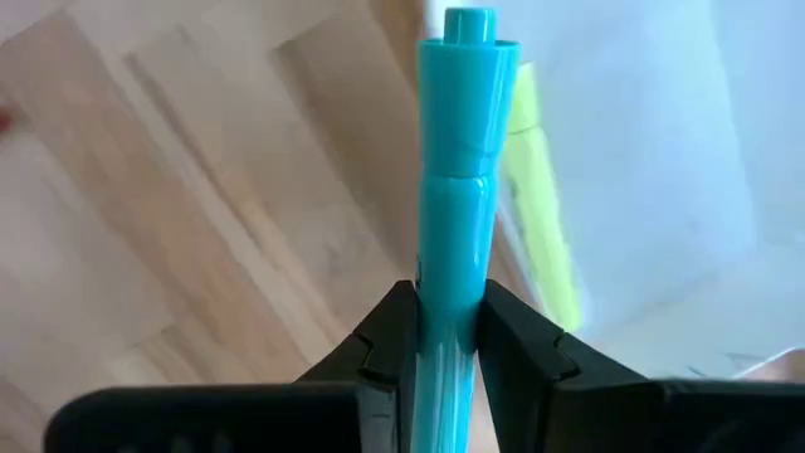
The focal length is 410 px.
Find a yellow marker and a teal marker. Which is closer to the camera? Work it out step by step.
Yellow marker: at (542, 215), depth ≈ 18.8 cm
Teal marker: at (459, 190), depth ≈ 7.8 cm
Comparison: 7.8 < 18.8
Answer: teal marker
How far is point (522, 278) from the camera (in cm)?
19.3
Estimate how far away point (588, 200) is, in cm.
18.8
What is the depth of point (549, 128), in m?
0.18
